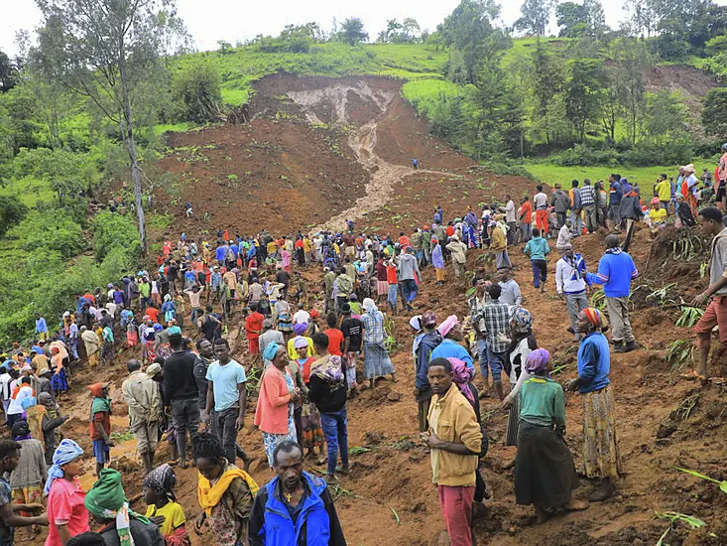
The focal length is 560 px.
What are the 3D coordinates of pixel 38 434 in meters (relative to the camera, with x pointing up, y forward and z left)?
(-2.68, 9.54, 5.40)

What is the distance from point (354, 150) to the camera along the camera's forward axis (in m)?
44.4

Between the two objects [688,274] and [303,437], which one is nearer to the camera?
[303,437]

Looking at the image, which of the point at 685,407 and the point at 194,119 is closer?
the point at 685,407

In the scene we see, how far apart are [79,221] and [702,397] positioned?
31502mm

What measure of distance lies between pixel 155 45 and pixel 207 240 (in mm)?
9224

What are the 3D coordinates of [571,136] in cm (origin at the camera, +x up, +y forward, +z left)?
(1071, 4374, -1636)

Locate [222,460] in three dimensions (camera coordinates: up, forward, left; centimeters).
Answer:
(-129, 393, 97)

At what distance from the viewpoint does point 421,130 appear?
47.0 m

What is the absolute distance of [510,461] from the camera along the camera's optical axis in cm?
588

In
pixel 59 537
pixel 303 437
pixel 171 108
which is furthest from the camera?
pixel 171 108

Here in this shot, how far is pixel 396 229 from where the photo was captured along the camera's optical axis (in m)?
28.2

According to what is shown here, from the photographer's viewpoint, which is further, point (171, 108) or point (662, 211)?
point (171, 108)

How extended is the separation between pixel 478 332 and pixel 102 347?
13.3 meters

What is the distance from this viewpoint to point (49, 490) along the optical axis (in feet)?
14.2

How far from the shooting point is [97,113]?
26320 millimetres

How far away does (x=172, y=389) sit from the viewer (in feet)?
24.3

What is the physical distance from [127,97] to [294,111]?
86.2ft

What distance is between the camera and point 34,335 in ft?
69.0

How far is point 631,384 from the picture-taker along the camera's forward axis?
288 inches

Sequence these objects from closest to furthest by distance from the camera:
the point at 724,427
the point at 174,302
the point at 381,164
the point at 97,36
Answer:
1. the point at 724,427
2. the point at 174,302
3. the point at 97,36
4. the point at 381,164

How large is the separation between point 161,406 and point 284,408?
3.12 metres

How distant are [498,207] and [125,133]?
719 inches
